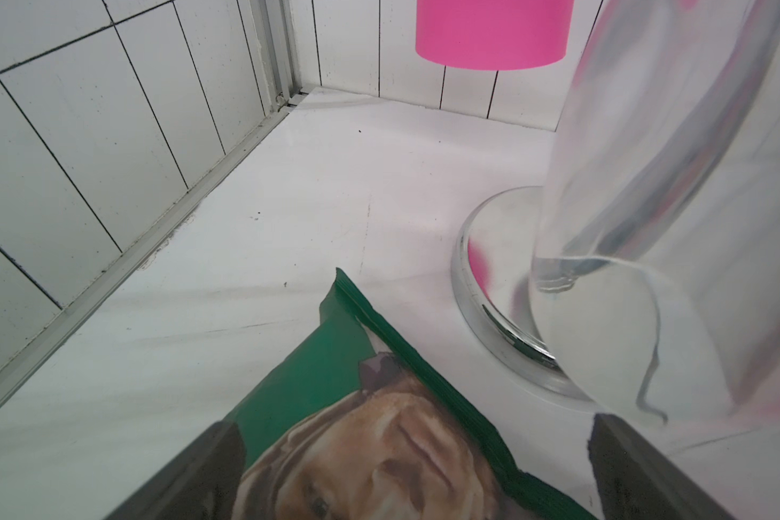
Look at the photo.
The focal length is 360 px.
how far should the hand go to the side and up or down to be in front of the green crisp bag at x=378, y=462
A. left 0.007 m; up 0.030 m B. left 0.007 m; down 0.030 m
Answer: B. left 0.007 m; down 0.030 m
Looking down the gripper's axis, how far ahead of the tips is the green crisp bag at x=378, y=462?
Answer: 0.011 m.
